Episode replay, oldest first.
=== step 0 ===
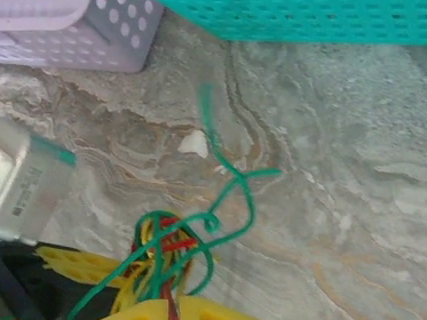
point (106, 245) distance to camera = 11.4 in
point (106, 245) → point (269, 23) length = 6.7 in
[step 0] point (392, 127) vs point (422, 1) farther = Point (392, 127)
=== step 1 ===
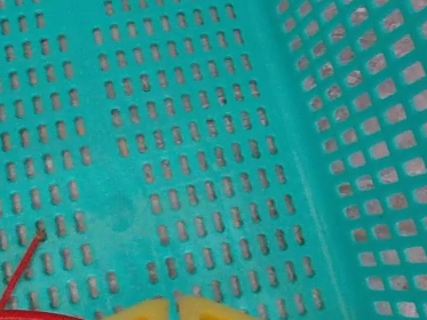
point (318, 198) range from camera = 8.7 in
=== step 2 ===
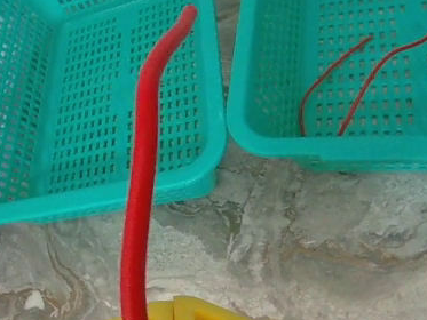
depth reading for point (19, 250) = 17.0 in
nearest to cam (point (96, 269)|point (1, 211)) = Point (1, 211)
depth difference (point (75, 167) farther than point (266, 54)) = 4.0 in
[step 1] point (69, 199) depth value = 8.0 in
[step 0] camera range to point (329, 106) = 10.5 in
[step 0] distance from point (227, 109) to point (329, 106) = 2.5 in
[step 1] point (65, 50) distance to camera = 8.6 in
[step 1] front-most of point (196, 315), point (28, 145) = Point (196, 315)
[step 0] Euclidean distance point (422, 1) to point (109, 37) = 7.0 in
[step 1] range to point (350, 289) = 8.3 in
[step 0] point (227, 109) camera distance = 11.5 in
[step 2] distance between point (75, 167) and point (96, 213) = 2.6 in
